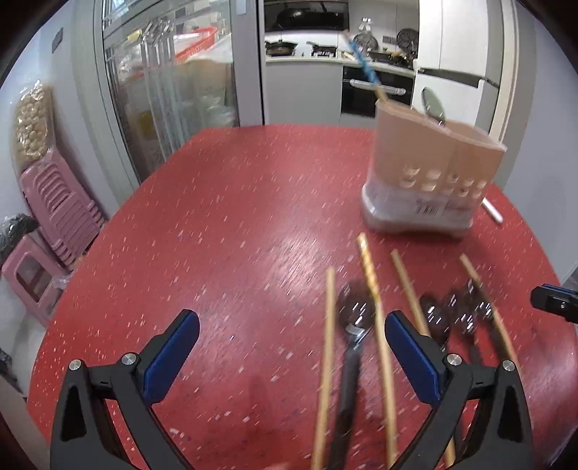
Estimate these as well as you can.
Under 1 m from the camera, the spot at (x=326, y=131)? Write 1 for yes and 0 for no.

1

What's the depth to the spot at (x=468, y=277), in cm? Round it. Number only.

19

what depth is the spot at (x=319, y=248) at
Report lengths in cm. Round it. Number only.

23

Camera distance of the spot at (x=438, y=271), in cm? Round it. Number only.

20

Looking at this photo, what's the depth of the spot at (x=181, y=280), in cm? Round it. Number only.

20

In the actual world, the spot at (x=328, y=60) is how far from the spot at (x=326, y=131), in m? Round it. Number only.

1.51

